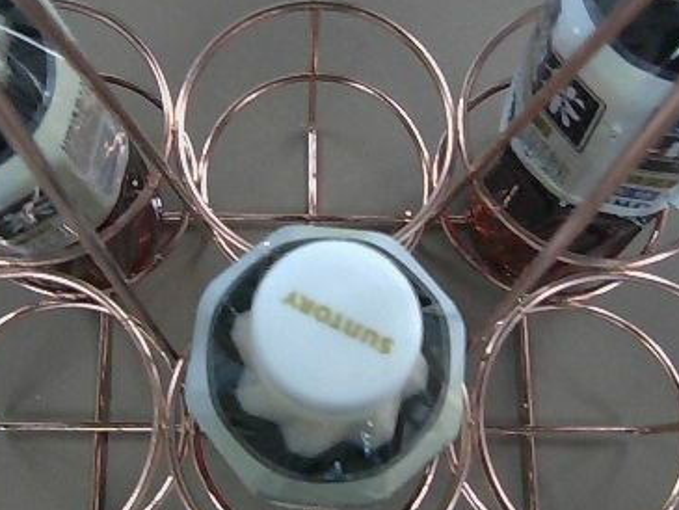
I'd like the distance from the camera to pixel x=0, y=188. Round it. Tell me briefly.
9 in.
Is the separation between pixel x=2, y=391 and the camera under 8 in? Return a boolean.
False
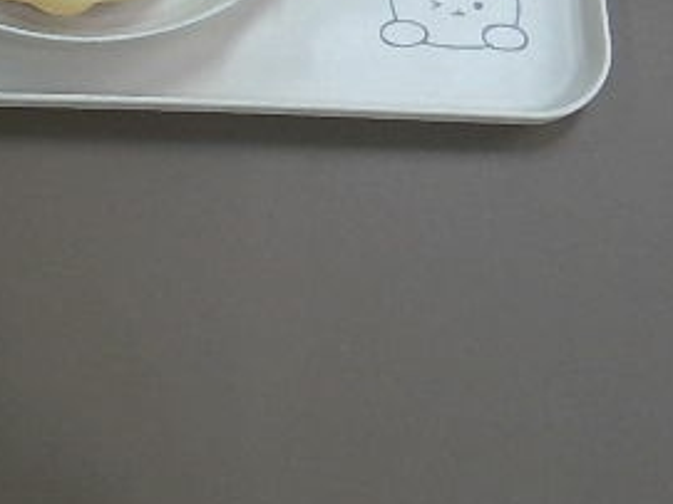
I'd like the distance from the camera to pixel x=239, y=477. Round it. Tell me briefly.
16 in.
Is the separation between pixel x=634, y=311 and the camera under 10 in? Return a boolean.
False
